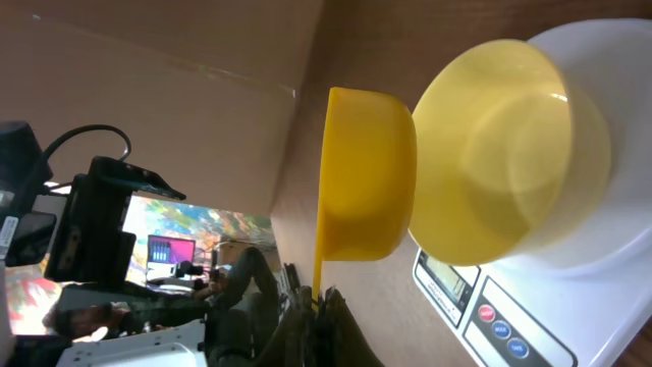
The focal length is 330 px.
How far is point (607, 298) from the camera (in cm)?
15.7
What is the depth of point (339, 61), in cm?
65.9
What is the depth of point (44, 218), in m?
0.27
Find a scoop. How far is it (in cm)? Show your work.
Pixel: (366, 173)
Edge pixels: (319, 192), (413, 198)
Apparent size = √((413 − 319)² + (198 − 192)²) = 94 px
Actual size ≈ 3.0 cm
Depth = focal length × actual size ÷ apparent size = 330 × 3.0 ÷ 94 = 10.5 cm
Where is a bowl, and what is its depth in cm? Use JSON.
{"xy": [509, 153], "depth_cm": 19.9}
